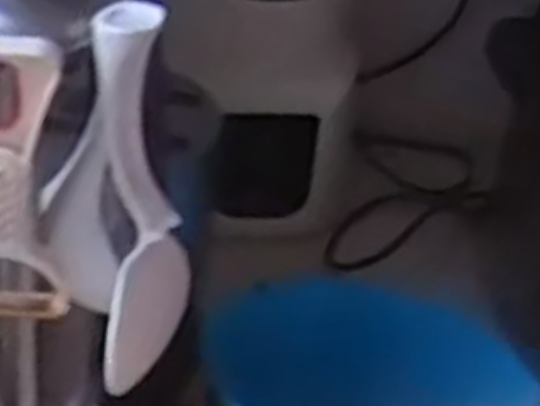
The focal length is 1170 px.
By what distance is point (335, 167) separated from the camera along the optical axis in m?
0.984

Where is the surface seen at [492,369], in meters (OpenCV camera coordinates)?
(0.144, 0.107, 0.784)

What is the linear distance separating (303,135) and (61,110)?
27.7 cm

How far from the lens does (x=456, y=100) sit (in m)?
1.149

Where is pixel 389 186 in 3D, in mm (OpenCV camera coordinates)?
(106, -16, 1059)

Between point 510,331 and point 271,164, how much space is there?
23.5 cm

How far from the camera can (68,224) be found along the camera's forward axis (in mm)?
585

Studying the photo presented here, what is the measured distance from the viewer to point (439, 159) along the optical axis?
1.119 meters

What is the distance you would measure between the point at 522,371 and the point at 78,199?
354 millimetres

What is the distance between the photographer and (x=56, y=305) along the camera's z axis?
53.6cm

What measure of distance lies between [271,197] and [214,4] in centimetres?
16.8

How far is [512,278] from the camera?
0.971 m

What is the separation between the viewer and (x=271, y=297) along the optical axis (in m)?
0.774

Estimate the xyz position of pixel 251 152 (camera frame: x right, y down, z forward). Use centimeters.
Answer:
(-1.5, -4.2, 95.3)

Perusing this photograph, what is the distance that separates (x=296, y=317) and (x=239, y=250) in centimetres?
20.6

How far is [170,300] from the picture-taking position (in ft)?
1.862

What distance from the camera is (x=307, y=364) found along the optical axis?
757 mm
